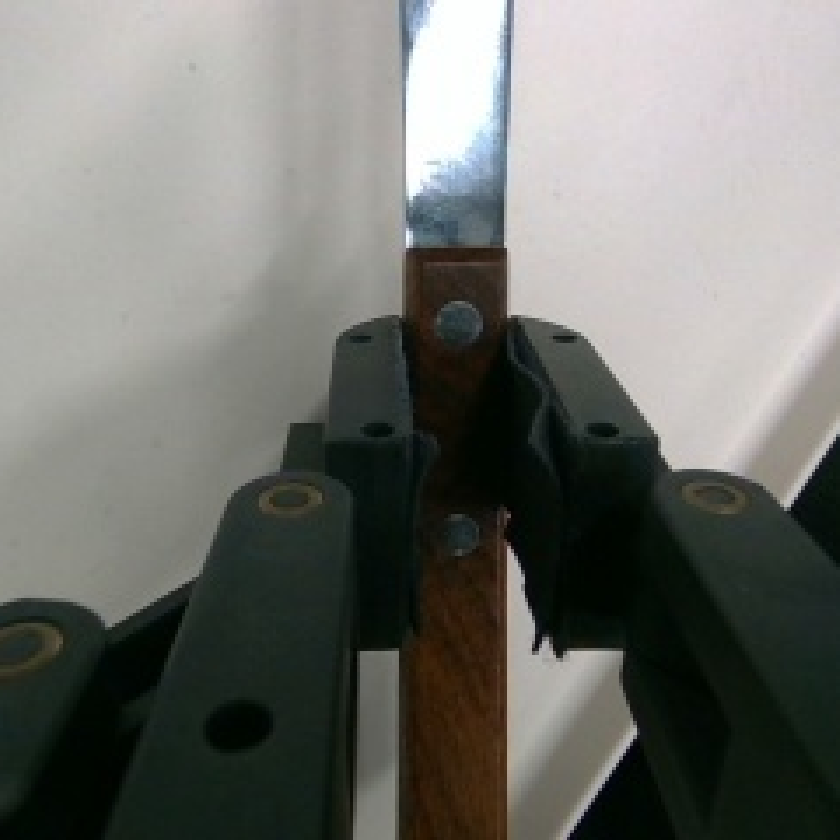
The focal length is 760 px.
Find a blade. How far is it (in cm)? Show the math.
Pixel: (456, 120)
Edge pixels: (407, 124), (505, 124)
Apparent size = 505 - 407 = 98 px
Actual size: about 1.2 cm
Depth = focal length * actual size / apparent size = 760 * 1.2 / 98 = 9.3 cm
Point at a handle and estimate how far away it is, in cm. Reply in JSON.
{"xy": [456, 579], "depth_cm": 10.5}
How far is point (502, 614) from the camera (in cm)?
10.7
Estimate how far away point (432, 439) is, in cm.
9.7
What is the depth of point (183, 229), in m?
0.107
